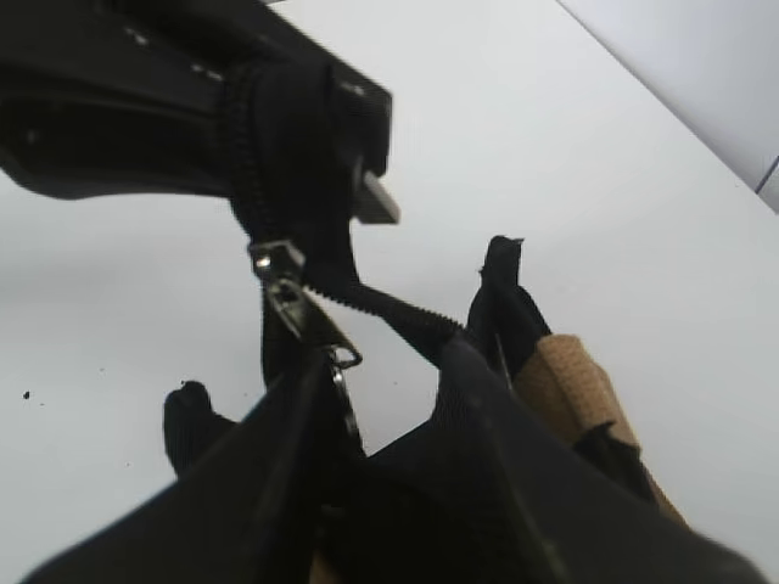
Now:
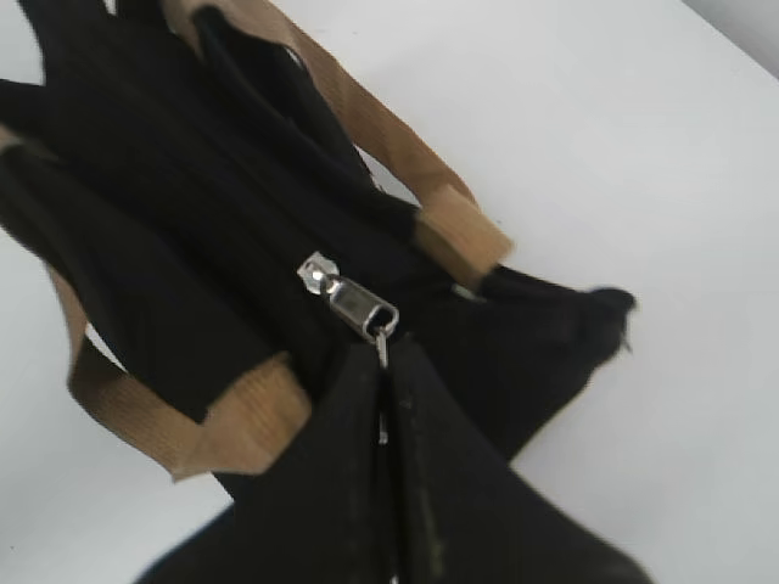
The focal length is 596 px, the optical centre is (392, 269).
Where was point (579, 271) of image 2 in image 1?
out of view
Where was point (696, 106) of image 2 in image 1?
out of view
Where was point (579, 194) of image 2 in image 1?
out of view
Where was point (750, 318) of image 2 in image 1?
out of view
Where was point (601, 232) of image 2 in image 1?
out of view
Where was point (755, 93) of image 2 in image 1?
out of view
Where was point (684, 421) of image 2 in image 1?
out of view
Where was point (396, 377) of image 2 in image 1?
on the gripper
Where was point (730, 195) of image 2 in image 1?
out of view
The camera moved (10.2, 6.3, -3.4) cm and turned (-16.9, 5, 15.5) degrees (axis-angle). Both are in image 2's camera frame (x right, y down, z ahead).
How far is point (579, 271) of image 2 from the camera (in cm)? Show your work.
Match in image 1: out of view, so can't triangulate
Depth by eye ≈ 34.4 cm
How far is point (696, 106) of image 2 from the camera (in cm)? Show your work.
Match in image 1: out of view, so can't triangulate
Depth by eye ≈ 37.1 cm
